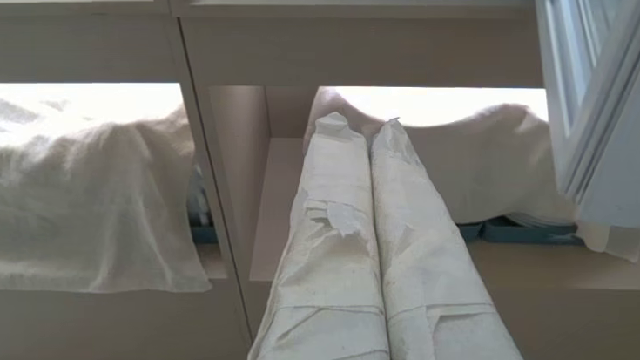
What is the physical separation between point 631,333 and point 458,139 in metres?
0.509

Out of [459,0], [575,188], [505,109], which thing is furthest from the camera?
[505,109]

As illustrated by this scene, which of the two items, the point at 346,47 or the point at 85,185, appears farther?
the point at 85,185

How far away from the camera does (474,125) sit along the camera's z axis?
0.814m

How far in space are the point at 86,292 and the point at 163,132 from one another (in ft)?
1.011

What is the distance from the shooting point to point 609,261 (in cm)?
92.7

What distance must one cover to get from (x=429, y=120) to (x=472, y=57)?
233mm

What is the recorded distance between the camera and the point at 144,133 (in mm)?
859

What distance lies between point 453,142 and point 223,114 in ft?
1.086

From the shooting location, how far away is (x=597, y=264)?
3.033 feet

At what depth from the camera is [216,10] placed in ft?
1.822

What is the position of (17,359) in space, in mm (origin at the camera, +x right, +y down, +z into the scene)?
(-632, 375, 1167)

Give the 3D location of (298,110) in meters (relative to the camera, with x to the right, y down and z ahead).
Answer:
(-0.043, -0.133, 1.083)

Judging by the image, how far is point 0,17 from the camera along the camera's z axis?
0.572 meters

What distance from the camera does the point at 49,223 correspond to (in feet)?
3.043

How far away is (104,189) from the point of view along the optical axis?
89.0 cm

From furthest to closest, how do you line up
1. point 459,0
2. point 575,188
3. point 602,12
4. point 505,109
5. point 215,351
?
point 215,351 > point 505,109 > point 459,0 > point 602,12 > point 575,188

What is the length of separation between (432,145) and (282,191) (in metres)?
0.333

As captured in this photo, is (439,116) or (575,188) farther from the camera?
(439,116)

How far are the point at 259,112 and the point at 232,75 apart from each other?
1.190 ft

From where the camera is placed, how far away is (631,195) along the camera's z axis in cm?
30.8

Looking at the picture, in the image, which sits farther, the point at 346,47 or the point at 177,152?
the point at 177,152

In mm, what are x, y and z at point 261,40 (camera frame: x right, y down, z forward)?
(-60, -142, 580)
